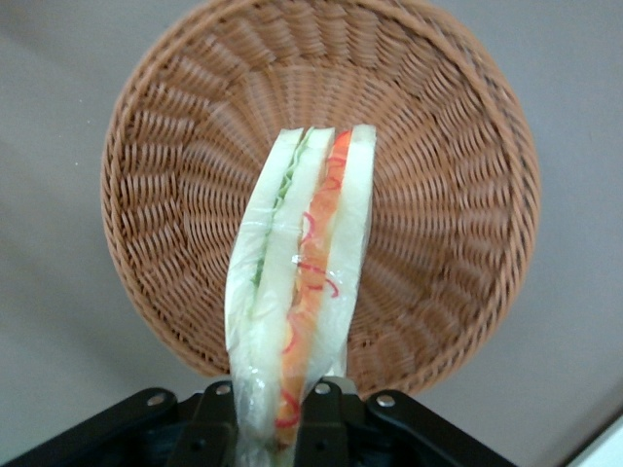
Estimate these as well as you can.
Prompt: Where in the image can you see the basket? Don't guess: give 'not visible' if it isn't shown.
Response: (448, 224)

Prompt: Estimate how far from the lens the wrapped sandwich is. Don't guess: give 'not visible' if it isn't shown.
Response: ~128 millimetres

